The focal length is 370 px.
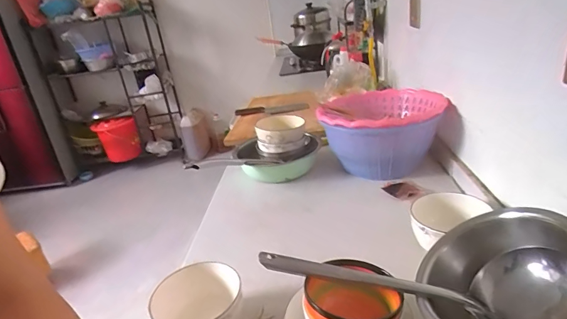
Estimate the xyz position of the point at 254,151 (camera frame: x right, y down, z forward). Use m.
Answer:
(-0.081, -0.022, 1.041)

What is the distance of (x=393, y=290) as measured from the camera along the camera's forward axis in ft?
1.56

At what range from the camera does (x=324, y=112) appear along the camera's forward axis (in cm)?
89.6

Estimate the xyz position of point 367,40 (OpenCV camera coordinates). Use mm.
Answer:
(327, -465, 1464)

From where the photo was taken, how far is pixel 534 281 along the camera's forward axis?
434 millimetres

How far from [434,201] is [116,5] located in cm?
261.5

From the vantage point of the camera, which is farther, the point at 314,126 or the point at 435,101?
the point at 314,126

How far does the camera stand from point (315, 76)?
2055 mm

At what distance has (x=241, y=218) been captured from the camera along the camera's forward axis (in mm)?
869

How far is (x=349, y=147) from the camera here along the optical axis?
0.87 m

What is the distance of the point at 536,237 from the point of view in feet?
1.49

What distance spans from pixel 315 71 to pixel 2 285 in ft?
6.14

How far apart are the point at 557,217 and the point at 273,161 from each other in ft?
2.13

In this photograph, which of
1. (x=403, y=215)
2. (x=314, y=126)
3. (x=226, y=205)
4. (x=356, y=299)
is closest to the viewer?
(x=356, y=299)

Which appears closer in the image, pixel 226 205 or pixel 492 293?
pixel 492 293

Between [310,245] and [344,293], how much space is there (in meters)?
0.25

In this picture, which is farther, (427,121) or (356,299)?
(427,121)

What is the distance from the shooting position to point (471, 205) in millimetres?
656

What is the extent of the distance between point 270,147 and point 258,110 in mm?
506

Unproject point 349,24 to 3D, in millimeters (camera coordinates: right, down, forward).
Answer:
(257, -528, 1469)

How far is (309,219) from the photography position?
2.761ft

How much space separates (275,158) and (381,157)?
0.27 meters

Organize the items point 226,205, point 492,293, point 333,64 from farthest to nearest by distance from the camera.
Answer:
point 333,64 > point 226,205 > point 492,293
